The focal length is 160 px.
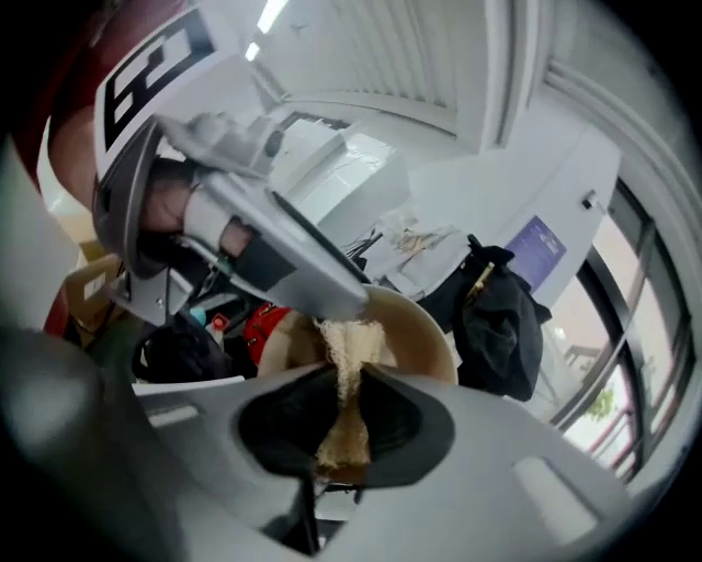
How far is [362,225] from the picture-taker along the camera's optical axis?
105.4 centimetres

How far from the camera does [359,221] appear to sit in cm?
100.5

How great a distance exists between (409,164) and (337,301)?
1.455 meters

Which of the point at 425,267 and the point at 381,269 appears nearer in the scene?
the point at 425,267

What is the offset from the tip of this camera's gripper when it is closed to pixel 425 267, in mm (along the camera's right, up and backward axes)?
(274, 101, -474)

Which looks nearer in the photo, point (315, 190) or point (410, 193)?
point (315, 190)

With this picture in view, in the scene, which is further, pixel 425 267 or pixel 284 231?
pixel 425 267

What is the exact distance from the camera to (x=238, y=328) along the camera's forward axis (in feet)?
2.364

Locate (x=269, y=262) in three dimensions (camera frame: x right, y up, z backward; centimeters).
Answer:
(-4.4, 0.9, -8.2)

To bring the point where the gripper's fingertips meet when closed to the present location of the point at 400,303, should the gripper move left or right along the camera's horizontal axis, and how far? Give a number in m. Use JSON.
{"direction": "right", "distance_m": 0.043}

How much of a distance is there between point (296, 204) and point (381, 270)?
28.01 inches

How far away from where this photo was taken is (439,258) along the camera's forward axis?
58.3 centimetres

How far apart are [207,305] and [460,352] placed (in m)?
0.955

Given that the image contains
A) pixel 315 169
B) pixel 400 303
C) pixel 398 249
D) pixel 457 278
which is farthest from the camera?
pixel 315 169

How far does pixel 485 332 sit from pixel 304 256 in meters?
0.480

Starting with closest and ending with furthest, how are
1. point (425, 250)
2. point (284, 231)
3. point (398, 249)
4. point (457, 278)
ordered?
point (284, 231) → point (457, 278) → point (425, 250) → point (398, 249)

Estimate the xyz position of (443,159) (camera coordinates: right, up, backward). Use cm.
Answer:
(70.2, 93.1, -101.3)

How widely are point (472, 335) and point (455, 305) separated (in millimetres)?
115

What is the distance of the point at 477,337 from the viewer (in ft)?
1.187

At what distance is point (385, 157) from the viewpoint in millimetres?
755

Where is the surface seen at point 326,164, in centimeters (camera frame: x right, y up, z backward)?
(-17.3, 76.1, -94.5)

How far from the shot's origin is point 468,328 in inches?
15.29

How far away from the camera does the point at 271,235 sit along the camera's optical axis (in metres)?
0.076

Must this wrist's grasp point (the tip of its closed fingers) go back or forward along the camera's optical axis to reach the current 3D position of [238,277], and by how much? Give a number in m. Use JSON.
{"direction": "back", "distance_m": 0.024}

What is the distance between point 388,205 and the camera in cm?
103.1

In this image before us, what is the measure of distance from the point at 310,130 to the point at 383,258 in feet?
3.928

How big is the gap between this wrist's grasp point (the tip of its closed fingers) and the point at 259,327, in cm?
64.4
